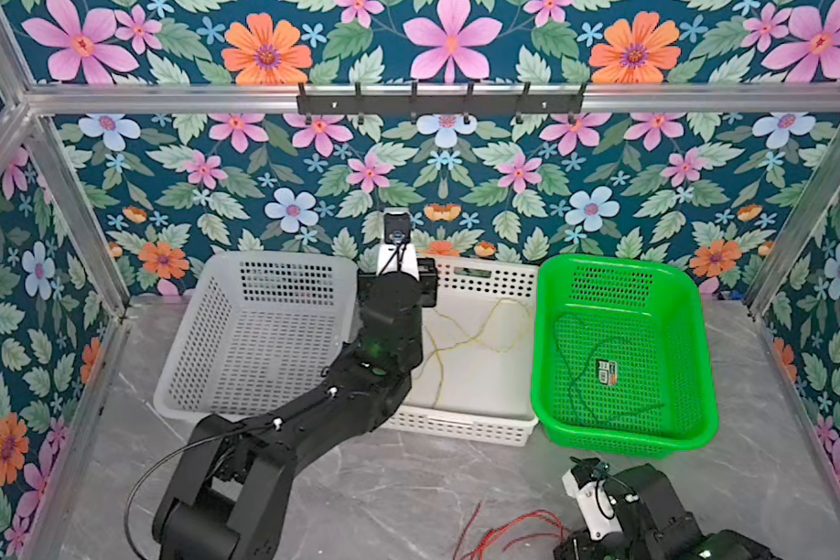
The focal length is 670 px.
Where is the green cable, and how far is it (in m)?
(575, 383), 1.094 m
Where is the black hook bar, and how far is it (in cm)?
(359, 102), 93.4 cm
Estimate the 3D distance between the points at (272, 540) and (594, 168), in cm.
78.2
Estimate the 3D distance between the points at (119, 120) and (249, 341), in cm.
39.1
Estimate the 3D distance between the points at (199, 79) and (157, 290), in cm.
44.7
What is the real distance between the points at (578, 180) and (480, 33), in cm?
29.6
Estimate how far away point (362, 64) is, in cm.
92.1
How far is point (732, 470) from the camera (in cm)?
100.3
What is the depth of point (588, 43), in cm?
90.1
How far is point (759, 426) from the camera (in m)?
1.056
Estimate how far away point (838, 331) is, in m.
1.043
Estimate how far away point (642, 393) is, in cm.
109.1
